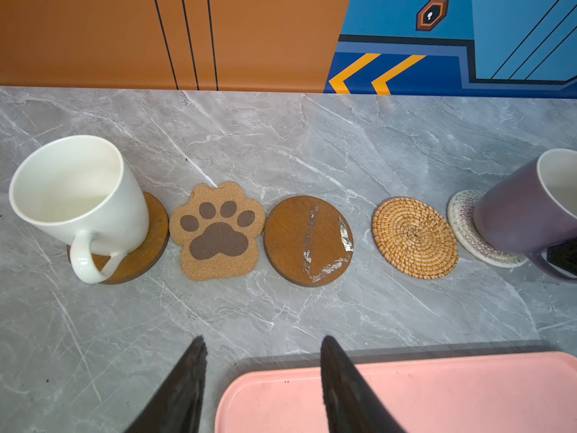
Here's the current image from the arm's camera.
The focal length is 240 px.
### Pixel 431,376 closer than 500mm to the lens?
yes

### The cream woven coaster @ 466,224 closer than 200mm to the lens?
no

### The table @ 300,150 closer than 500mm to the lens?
yes

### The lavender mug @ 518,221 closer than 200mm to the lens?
no

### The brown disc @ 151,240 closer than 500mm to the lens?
yes

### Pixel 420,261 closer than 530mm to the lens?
yes

